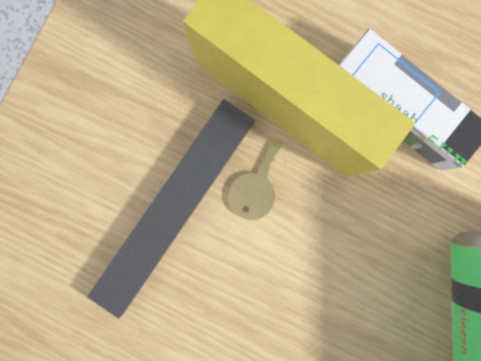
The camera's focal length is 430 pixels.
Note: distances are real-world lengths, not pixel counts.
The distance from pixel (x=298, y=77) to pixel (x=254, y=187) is 7.9 centimetres.
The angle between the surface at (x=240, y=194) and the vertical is 90 deg.
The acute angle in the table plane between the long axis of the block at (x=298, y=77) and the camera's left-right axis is 37 deg.
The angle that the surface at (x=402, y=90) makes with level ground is 0 deg.
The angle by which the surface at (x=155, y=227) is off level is 0 deg.
